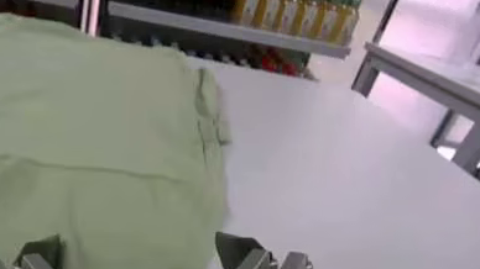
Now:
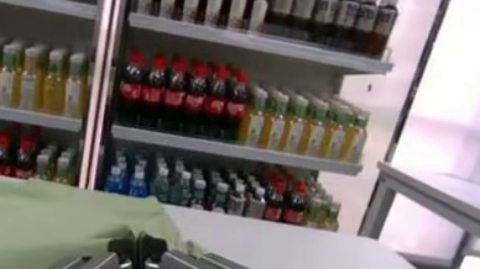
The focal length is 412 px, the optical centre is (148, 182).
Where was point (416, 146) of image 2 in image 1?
[403, 30]
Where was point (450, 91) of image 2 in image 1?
out of view
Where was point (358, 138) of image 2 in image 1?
[349, 20]
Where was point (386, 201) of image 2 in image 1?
[369, 81]
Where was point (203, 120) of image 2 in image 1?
out of view
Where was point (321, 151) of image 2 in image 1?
[312, 32]
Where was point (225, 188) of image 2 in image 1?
hidden
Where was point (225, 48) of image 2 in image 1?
out of view
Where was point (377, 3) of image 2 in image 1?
out of view
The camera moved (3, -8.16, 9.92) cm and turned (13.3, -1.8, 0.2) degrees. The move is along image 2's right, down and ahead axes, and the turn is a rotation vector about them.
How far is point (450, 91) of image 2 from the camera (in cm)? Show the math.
In image 1: out of view, so can't triangulate
Depth ≈ 196.9 cm
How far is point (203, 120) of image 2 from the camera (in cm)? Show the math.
In image 1: out of view, so can't triangulate
Depth ≈ 141.7 cm
